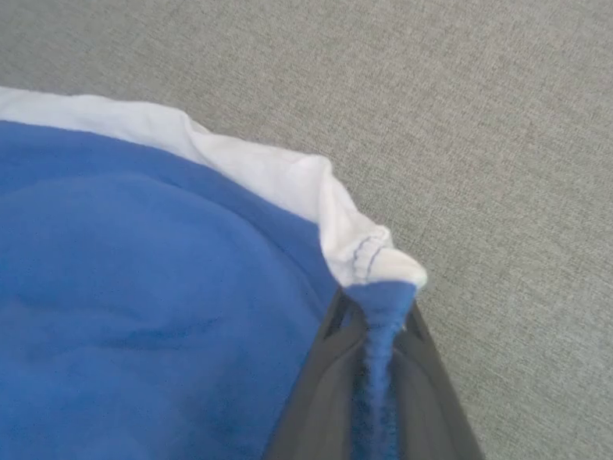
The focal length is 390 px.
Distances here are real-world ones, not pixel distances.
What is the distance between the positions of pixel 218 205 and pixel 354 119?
0.212 feet

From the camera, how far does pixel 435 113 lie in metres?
0.154

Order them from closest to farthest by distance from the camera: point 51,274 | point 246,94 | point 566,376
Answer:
point 566,376, point 51,274, point 246,94

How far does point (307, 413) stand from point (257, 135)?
0.404ft

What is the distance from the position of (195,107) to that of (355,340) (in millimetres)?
130

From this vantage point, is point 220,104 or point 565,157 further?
point 220,104

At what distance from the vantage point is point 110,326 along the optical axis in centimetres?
13.7

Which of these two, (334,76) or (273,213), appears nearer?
(273,213)

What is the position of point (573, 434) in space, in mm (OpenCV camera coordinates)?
(93, 72, 120)

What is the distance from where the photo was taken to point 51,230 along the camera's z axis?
0.147m

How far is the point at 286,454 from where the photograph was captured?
2.21 inches

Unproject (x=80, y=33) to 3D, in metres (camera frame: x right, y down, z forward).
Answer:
(-0.101, -0.088, 0.187)

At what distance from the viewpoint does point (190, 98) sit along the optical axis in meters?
0.171

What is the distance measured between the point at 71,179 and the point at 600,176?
0.203 m

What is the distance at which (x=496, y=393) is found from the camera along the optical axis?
128mm

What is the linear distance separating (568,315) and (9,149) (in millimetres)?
221

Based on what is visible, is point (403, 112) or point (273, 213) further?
point (403, 112)

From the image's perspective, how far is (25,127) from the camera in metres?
0.167

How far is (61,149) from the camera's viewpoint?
0.160 meters

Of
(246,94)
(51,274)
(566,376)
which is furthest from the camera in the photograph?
(246,94)

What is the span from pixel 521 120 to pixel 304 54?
0.311 feet

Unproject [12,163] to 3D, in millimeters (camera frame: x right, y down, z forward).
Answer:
(-112, -25, 162)

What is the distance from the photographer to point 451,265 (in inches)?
5.48
